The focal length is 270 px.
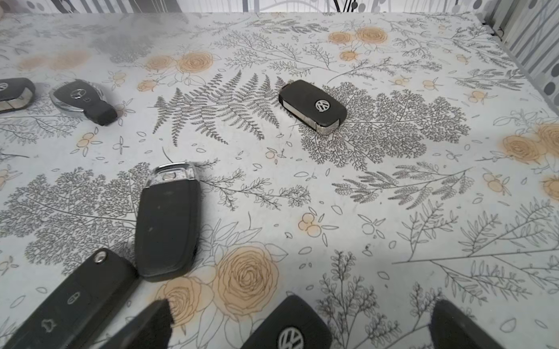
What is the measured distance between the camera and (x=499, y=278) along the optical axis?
0.517 feet

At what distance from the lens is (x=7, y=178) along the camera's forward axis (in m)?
0.230

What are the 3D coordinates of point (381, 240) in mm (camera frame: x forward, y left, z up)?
(177, -68, -41)

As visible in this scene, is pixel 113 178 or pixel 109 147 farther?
pixel 109 147

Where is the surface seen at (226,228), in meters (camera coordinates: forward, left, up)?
(0.190, 0.035, -0.034)

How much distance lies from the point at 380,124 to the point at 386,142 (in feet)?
0.066

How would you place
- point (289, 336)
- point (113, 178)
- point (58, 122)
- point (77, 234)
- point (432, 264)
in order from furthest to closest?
point (58, 122)
point (113, 178)
point (77, 234)
point (432, 264)
point (289, 336)

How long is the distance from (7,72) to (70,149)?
16.8 cm

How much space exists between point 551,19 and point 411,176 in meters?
0.322

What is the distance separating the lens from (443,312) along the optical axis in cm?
8.7

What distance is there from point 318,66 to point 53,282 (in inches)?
10.98

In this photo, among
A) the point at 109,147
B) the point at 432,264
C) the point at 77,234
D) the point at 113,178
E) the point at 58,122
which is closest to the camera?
the point at 432,264

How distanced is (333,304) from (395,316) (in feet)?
0.114

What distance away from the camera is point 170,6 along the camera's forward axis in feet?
1.358

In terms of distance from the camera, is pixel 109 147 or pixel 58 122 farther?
pixel 58 122

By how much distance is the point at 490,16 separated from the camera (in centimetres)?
37.4

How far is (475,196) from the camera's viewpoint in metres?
0.190

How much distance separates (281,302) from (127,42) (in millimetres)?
348

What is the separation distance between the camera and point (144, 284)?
0.572ft

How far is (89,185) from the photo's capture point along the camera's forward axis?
0.221m

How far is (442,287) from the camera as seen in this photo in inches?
6.19

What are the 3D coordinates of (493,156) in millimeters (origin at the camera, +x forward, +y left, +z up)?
(209, -178, 14)

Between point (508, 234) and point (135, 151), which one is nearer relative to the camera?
point (508, 234)
